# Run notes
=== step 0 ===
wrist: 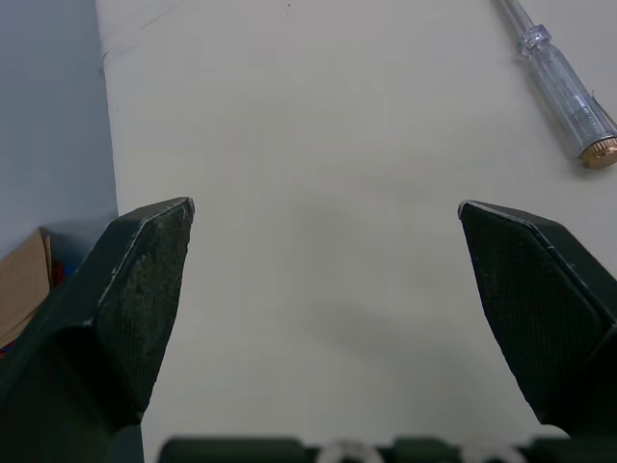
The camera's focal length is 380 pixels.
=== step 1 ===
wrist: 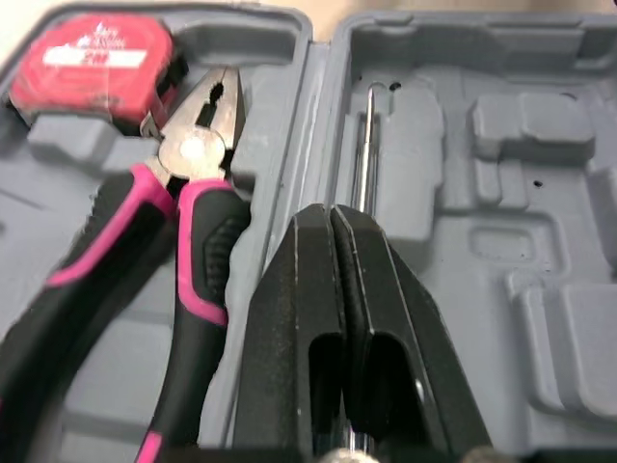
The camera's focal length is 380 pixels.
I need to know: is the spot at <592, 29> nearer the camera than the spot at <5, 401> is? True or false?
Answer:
False.
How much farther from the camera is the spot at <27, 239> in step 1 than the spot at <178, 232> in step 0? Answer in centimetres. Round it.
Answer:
4cm.
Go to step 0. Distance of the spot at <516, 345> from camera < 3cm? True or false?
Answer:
False.
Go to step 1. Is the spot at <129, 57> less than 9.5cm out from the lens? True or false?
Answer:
False.
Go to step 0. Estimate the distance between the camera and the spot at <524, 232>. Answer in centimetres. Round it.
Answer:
7cm.
